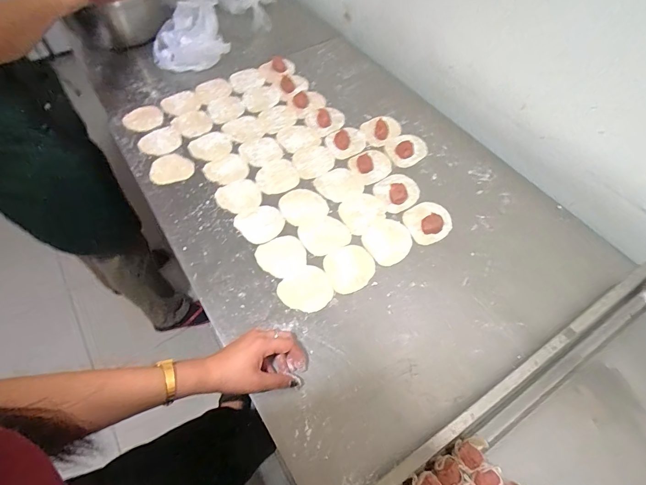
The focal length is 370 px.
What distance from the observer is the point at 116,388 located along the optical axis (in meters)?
0.386

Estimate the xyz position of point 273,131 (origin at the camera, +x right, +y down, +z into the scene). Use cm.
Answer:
(-10.1, -22.4, 74.0)

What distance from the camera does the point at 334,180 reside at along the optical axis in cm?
67.6

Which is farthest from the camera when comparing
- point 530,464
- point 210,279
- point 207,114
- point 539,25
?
point 207,114

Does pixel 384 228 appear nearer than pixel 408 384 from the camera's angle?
No

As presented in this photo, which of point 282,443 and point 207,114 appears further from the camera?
point 207,114

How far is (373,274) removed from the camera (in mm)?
567

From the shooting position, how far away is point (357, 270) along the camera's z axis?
1.870 feet

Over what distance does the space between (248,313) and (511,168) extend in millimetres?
552

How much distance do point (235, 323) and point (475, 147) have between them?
0.551 metres

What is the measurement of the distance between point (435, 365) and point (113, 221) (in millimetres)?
837

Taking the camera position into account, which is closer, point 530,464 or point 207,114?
point 530,464

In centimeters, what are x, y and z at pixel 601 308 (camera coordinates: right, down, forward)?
(37.1, 8.8, 48.6)

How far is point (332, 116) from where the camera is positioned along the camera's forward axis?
2.494 feet

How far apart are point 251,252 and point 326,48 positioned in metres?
0.573

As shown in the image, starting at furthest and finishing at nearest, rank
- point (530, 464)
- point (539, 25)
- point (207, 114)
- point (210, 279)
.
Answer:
point (207, 114) > point (539, 25) > point (210, 279) > point (530, 464)

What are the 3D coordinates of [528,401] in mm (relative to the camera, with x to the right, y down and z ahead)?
(265, 205, 469)

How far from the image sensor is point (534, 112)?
656 mm

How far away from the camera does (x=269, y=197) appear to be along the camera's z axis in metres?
0.655

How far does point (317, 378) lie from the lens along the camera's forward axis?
19.29 inches

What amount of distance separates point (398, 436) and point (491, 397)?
121mm

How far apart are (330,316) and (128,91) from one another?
0.701 meters

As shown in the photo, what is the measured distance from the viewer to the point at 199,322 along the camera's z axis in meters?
1.349
